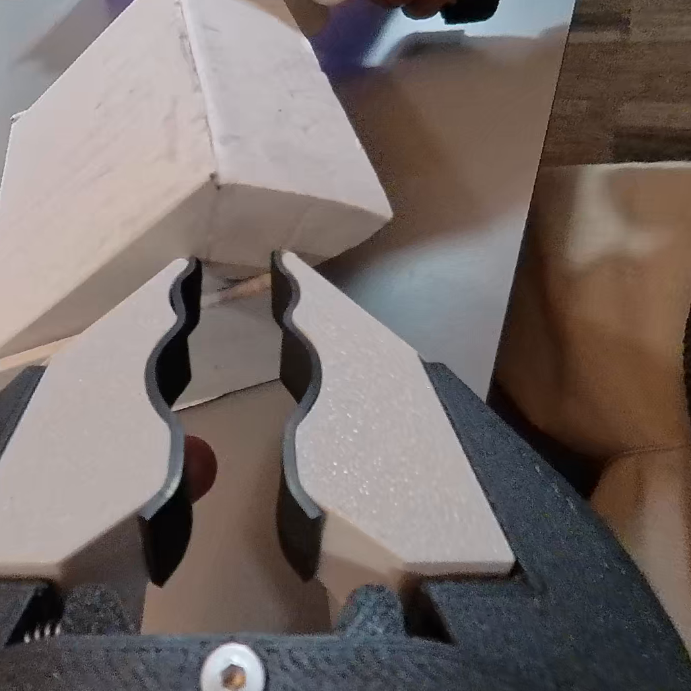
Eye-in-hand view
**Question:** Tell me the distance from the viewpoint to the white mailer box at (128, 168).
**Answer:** It's about 14.8 centimeters away.

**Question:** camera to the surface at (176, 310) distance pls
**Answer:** It's 10.6 centimeters away.

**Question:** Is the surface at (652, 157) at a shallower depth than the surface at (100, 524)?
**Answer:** No

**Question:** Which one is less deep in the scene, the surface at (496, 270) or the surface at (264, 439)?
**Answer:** The surface at (264, 439) is in front.

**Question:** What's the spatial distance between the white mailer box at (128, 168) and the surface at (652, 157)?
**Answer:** 134.7 centimeters or so.

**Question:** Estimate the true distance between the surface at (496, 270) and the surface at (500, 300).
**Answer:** About 1.4 centimeters, straight-line.

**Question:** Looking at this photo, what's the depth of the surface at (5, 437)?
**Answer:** Its depth is about 7.2 centimeters.

